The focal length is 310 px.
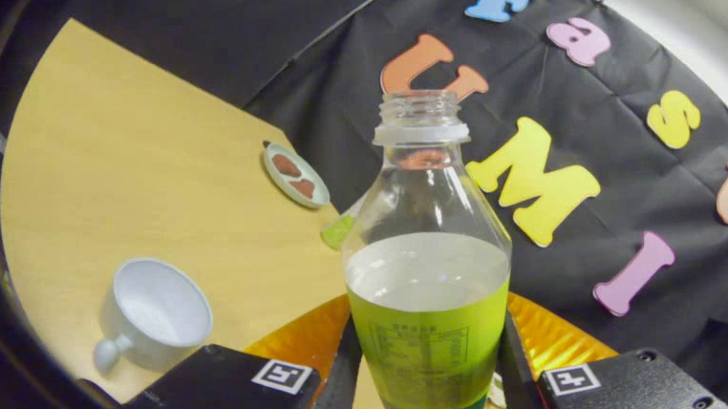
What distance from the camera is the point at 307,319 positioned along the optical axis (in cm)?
12.0

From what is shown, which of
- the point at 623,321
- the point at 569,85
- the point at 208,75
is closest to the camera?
the point at 623,321

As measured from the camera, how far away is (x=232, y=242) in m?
0.451

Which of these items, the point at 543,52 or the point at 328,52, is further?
the point at 328,52

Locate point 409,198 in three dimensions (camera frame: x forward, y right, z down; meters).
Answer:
(0.098, 0.014, -0.002)

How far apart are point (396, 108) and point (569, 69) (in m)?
1.030

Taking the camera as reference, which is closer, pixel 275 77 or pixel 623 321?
pixel 623 321

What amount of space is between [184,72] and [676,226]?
1.713 meters

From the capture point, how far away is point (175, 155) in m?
0.460

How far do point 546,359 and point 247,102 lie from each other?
126.7 centimetres

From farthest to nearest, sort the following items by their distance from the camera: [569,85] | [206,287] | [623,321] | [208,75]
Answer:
[208,75]
[569,85]
[623,321]
[206,287]

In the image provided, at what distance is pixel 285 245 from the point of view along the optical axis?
1.837ft

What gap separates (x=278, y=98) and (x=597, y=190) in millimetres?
1133

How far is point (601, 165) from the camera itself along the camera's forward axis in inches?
27.21

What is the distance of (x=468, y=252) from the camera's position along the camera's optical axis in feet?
0.301

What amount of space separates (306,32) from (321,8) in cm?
12.4

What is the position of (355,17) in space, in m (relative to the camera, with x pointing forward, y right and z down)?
(0.980, -0.076, -0.809)

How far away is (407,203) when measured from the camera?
0.098 meters

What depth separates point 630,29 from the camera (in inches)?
25.76

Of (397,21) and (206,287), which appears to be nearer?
(206,287)

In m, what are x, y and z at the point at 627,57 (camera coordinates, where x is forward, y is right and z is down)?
(0.662, 0.909, -0.588)

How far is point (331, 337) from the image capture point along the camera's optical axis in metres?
0.107

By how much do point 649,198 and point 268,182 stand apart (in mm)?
1041
